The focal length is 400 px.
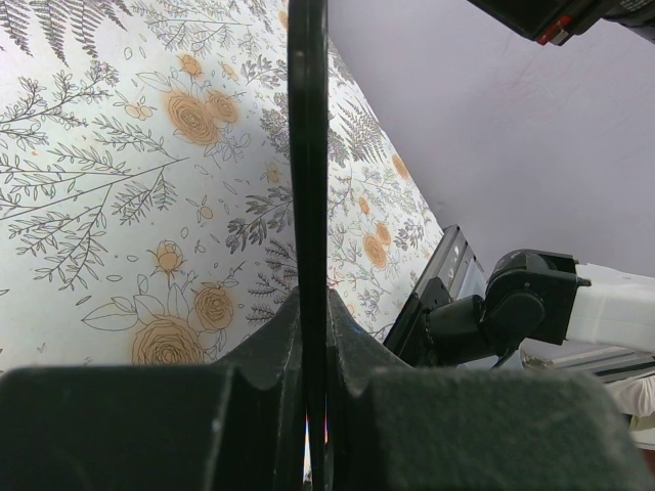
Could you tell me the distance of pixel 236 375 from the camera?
4.0 centimetres

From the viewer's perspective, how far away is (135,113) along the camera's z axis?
0.25 meters

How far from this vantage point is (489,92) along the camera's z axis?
57.3 centimetres

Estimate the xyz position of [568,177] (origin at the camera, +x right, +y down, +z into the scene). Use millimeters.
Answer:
(359, -104, 573)

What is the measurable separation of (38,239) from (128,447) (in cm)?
18.7

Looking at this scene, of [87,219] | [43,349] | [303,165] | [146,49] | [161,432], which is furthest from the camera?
[146,49]

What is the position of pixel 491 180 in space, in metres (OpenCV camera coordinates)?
(0.267, -0.106, 0.618)

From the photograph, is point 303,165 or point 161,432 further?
point 303,165

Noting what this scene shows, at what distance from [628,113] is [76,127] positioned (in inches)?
24.44

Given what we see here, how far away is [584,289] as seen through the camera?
0.32m

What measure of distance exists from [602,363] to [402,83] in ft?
1.76

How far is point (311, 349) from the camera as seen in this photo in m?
0.09

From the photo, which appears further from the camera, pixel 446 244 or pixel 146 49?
pixel 446 244

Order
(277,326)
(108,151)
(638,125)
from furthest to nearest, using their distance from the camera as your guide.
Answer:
(638,125) → (108,151) → (277,326)

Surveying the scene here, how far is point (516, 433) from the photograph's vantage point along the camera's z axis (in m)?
0.03

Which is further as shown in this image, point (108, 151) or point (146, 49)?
point (146, 49)

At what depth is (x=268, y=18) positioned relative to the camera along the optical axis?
453mm

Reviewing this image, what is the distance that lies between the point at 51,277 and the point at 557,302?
1.169ft

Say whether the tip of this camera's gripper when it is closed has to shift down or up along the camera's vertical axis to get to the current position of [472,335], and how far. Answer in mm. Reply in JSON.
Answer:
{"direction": "down", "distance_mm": 64}

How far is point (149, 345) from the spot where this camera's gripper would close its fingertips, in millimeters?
100

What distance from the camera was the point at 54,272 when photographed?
178mm

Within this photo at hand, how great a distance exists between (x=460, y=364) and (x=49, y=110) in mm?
399

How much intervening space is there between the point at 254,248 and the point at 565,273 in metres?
0.26

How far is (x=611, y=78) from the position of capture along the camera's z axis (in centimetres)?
50.8

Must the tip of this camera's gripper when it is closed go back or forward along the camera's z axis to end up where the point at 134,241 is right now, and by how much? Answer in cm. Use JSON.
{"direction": "forward", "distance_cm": 6.5}

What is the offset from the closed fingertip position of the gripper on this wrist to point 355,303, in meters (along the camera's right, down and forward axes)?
(0.033, 0.029, 0.203)

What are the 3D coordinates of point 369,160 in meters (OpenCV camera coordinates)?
(0.064, -0.113, 0.510)
